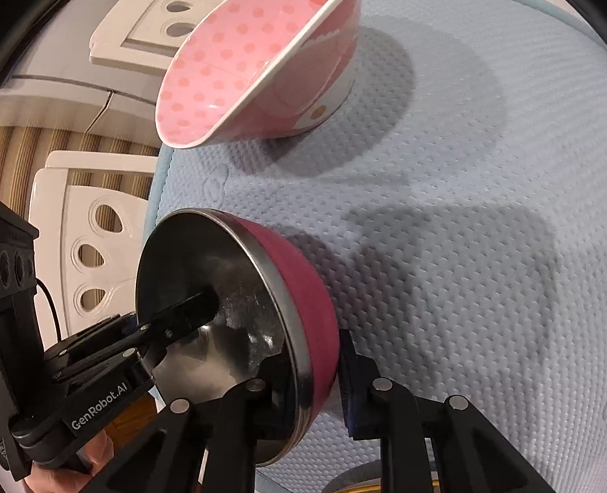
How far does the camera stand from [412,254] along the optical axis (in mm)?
108

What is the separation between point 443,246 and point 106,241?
0.362 metres

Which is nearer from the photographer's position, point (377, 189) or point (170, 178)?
point (377, 189)

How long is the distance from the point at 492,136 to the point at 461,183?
3.3 centimetres

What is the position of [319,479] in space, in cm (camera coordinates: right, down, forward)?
(0.9, 16.8, 12.1)

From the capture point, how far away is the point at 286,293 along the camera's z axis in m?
0.079

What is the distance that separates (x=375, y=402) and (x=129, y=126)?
1.087 meters

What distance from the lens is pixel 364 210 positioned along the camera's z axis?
12.0 cm

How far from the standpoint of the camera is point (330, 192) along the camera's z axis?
0.129 meters

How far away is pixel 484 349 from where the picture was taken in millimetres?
87

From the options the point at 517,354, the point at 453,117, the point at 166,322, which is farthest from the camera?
the point at 166,322

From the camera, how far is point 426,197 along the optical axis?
0.344 ft

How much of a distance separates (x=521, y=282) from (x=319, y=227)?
0.350 feet

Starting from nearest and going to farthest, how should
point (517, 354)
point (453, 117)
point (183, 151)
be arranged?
point (517, 354) < point (453, 117) < point (183, 151)

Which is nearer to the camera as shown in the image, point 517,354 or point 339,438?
point 517,354

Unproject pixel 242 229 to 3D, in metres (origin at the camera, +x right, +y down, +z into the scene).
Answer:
(-0.021, -0.006, 0.087)

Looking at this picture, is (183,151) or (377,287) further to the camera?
(183,151)

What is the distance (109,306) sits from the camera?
26.2cm

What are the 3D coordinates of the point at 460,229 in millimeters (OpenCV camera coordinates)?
(70, -9, 97)

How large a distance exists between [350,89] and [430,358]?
14.9cm

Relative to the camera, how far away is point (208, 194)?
0.580 feet

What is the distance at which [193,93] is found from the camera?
0.111 m

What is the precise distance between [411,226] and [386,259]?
0.020 meters
